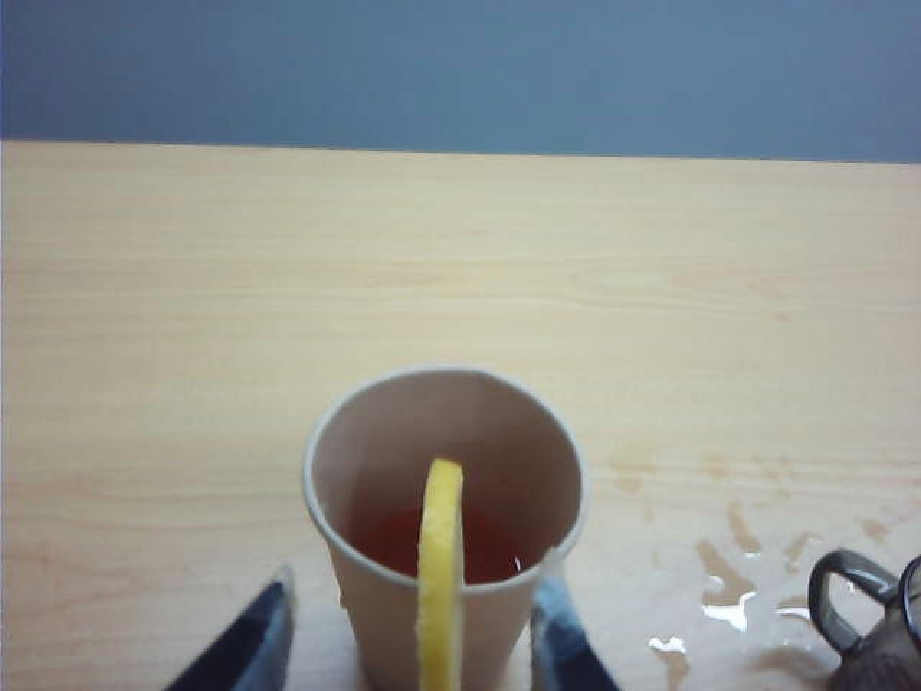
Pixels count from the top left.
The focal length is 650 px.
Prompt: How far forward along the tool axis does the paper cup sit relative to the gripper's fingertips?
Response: around 96 mm

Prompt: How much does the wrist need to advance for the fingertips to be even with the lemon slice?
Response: around 15 mm

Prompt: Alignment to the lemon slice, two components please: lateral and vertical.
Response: right: 3 mm, then down: 20 mm

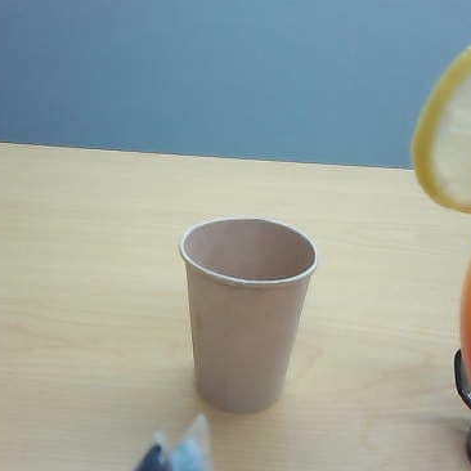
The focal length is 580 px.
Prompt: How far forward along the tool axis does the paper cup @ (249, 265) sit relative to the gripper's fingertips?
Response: around 233 mm

